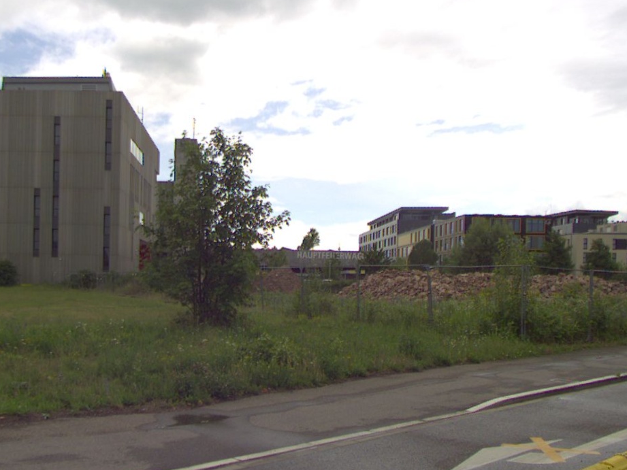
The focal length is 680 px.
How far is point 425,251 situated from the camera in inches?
3247

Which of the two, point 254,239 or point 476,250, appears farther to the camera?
point 476,250

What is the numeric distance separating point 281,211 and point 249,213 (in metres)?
1.09

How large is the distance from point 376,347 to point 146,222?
7940 millimetres

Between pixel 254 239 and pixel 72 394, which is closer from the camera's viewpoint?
pixel 72 394

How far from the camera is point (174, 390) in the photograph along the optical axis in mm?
8260

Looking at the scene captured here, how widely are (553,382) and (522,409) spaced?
8.24 feet

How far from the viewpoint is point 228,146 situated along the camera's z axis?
18.4m

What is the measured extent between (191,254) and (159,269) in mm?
2395

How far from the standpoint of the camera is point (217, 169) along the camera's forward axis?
17.7m

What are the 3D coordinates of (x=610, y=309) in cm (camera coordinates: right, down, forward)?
(805, 202, 1984)

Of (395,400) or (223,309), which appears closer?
(395,400)

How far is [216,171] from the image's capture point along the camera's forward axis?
1749cm

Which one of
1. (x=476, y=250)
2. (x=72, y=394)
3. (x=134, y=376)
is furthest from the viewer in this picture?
(x=476, y=250)

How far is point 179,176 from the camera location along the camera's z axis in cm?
1811

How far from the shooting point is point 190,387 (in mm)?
8403

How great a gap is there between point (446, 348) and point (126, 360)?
22.5 feet

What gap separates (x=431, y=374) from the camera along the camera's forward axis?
11.4 m

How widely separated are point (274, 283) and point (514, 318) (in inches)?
1353

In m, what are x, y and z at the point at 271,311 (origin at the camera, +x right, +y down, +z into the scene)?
(-1.60, 2.77, 25.35)

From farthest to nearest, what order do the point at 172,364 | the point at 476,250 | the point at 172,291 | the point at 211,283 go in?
the point at 476,250 → the point at 211,283 → the point at 172,291 → the point at 172,364

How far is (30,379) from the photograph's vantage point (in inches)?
315

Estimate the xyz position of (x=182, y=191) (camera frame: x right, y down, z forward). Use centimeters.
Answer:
(-362, -117, 1848)
